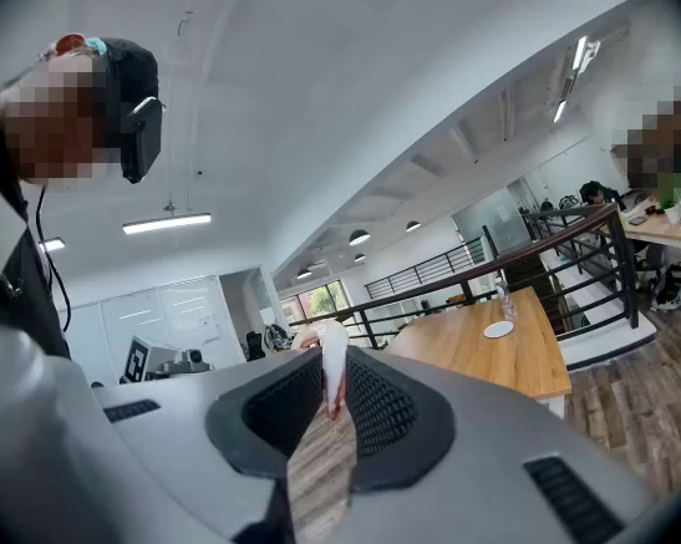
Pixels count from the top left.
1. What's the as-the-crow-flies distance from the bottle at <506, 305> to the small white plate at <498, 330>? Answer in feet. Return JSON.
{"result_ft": 0.4}
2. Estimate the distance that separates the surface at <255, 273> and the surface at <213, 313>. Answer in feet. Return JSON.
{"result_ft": 3.3}
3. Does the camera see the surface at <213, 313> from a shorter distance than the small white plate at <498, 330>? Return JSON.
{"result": false}
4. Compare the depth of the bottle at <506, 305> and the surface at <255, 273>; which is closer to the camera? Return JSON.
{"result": "bottle at <506, 305>"}
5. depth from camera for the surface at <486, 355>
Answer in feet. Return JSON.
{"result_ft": 1.8}
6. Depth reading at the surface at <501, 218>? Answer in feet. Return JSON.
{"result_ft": 12.7}
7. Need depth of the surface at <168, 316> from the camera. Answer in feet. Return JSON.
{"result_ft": 6.3}
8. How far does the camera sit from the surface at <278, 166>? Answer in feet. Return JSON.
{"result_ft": 7.3}
